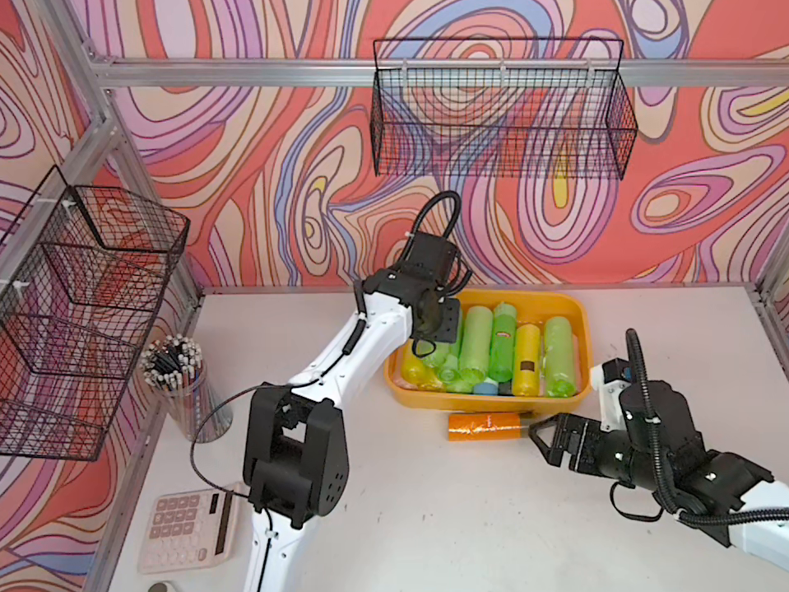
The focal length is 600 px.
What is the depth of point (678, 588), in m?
0.860
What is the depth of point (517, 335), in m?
1.049
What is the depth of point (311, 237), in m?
1.163
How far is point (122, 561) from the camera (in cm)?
87.8
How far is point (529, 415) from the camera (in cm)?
99.3
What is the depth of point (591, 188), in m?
1.102
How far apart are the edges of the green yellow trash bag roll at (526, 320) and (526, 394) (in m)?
0.140
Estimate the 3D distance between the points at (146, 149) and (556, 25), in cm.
68.9
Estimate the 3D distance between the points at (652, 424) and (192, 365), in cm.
65.1
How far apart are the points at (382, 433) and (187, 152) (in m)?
0.578
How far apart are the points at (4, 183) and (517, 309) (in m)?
0.775
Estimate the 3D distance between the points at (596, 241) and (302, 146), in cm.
57.7
